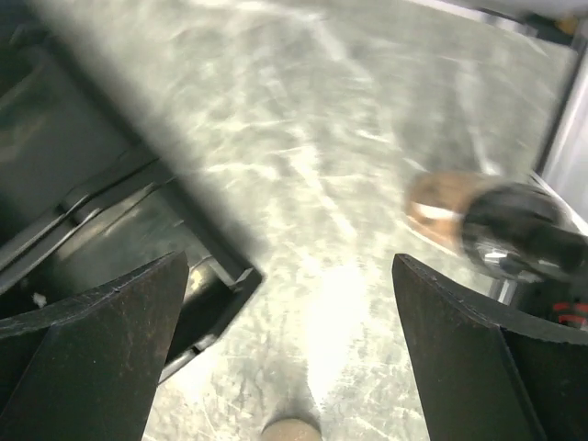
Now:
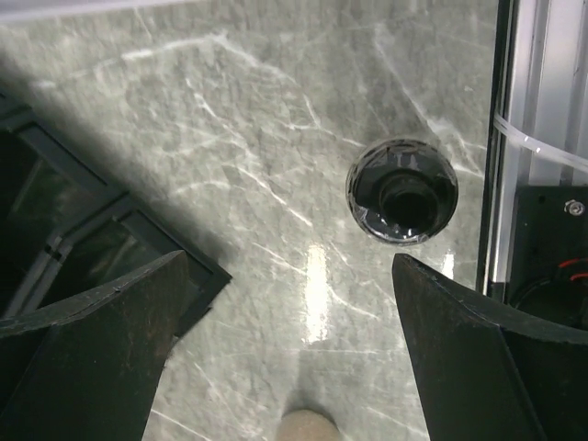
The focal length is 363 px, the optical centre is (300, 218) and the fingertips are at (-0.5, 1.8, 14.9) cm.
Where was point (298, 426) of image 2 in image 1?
[280, 435]
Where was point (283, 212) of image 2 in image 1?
[326, 217]
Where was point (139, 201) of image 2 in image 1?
[165, 170]
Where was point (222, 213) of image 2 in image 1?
[260, 204]
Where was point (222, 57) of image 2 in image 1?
[307, 39]
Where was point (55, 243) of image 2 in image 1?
[75, 203]
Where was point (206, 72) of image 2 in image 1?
[282, 49]
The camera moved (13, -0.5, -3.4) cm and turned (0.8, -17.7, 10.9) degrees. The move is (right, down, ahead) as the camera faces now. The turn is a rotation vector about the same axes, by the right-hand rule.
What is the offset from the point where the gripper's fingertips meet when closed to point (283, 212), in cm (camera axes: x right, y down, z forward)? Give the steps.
Match in image 1: (326, 217)
Lens distortion: small
Corrected for the turn = (326, 217) rotated by (-0.8, 17.7, -10.9) degrees = (444, 206)
Disparity in x = 444 - 283 = 161 px
Pixels from centre = 444 - 300 = 144 px
Depth = (focal length · move right - pixels from centre · move ahead) / disparity = (363 · 13 - 144 · (-3.4)) / 161 = (4719 - (-489.6)) / 161 = 5208.6 / 161 = 32.4 cm
Right of the camera = (x - centre x) · depth / focal length = (283 - 300) · 32.4 / 363 = -1.5 cm
Down from the camera = (y - centre y) · depth / focal length = (212 - 218) · 32.4 / 363 = -0.5 cm
Offset = (right, down, depth) - fingertips = (-1.5, -0.5, 32.4) - (-0.5, 1.8, 14.9) = (-1.0, -2.3, 17.5) cm
Would the fingertips close on that exact spot? no
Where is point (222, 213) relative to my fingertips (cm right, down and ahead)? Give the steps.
Match in image 1: (260, 204)
Lens distortion: small
Corrected for the turn = (260, 204) rotated by (-0.8, 17.7, -10.9) degrees = (371, 206)
Disparity in x = 371 - 222 = 149 px
Pixels from centre = 371 - 300 = 71 px
Depth = (focal length · move right - pixels from centre · move ahead) / disparity = (363 · 13 - 71 · (-3.4)) / 149 = (4719 - (-241.4)) / 149 = 4960.4 / 149 = 33.3 cm
Right of the camera = (x - centre x) · depth / focal length = (222 - 300) · 33.3 / 363 = -7.2 cm
Down from the camera = (y - centre y) · depth / focal length = (213 - 218) · 33.3 / 363 = -0.5 cm
Offset = (right, down, depth) - fingertips = (-7.2, -0.5, 33.3) - (-0.5, 1.8, 14.9) = (-6.7, -2.3, 18.4) cm
Would the fingertips close on that exact spot? no
